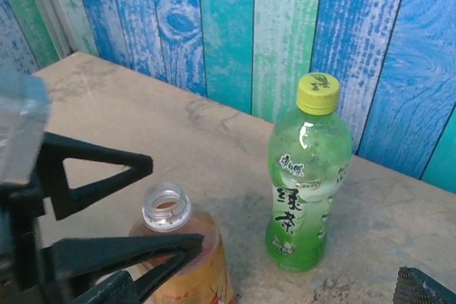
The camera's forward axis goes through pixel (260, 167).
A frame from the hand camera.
Identify the green bottle and give its position relative to the camera as x, y, z in mm, using the axes x right, y down, z forward.
(36, -18, 261)

